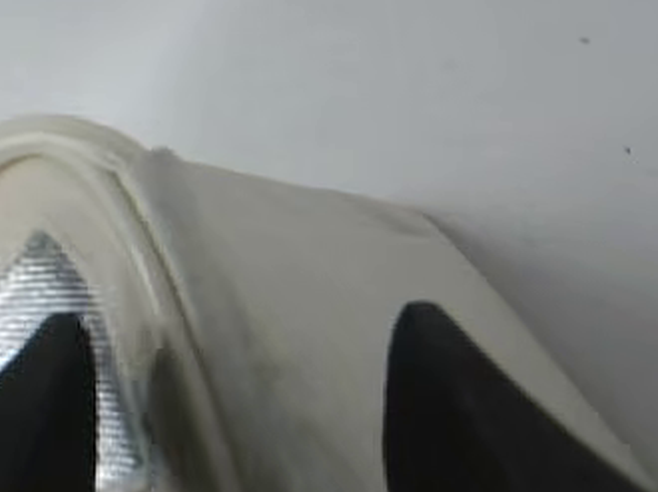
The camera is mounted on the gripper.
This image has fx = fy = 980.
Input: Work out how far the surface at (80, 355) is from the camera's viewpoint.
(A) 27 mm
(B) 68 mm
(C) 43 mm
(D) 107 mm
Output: D
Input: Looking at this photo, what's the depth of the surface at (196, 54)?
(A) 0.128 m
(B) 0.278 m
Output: B
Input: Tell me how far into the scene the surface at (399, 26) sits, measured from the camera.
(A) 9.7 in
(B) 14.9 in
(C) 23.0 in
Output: A
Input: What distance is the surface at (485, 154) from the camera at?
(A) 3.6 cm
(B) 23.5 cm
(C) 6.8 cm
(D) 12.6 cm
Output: B
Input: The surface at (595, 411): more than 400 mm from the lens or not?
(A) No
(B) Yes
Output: A
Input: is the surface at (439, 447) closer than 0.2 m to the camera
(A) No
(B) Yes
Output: B
